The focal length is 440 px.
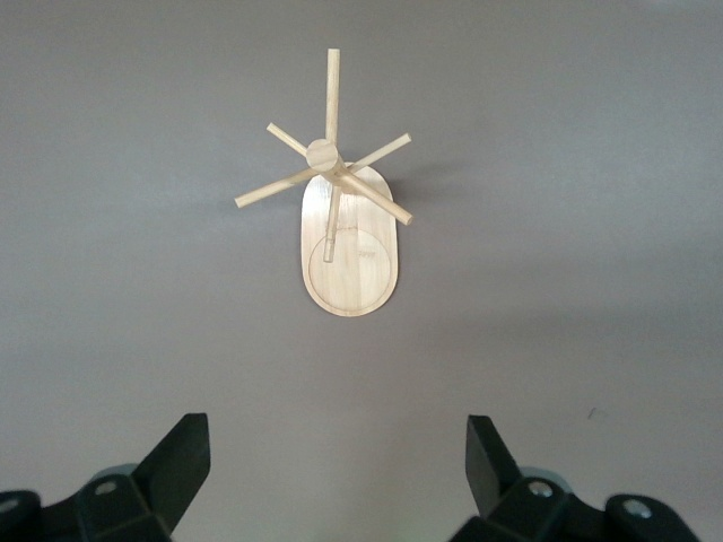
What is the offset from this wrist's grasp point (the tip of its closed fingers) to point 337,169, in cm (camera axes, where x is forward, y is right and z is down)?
(19.6, -1.3, -15.0)

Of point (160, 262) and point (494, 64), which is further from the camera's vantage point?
point (160, 262)

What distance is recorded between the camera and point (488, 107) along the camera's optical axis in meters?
0.609

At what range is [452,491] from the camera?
0.678 meters

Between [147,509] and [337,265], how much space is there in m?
0.543

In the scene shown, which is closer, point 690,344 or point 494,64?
point 494,64

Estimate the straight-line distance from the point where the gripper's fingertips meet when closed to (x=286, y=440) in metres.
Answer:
0.557

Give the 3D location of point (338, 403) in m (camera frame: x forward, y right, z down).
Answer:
(0.665, -0.041, 0.194)

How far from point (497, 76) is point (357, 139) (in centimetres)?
21.2

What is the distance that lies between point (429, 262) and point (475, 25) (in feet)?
1.089

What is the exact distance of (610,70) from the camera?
1.965 ft

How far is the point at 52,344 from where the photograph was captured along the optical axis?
66.4 cm

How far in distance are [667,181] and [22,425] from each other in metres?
1.035

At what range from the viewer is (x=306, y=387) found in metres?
0.664

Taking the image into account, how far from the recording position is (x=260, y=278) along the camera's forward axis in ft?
2.116

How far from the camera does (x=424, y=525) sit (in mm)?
687

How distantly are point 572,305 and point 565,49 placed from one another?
35.9 cm

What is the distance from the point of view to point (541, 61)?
1.969 feet

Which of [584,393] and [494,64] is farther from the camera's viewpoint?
[584,393]

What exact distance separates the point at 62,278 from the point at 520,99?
716 mm

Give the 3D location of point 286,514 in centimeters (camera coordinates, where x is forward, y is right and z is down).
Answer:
(69.0, -12.5, 37.8)

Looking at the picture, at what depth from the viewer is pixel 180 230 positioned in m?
0.639

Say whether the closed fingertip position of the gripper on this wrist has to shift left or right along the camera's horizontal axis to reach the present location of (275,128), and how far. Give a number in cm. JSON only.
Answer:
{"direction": "left", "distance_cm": 8.5}

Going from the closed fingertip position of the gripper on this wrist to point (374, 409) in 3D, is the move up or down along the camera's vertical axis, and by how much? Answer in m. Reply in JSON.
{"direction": "down", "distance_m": 0.140}

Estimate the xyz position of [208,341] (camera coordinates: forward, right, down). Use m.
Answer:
(0.659, -0.236, 0.099)
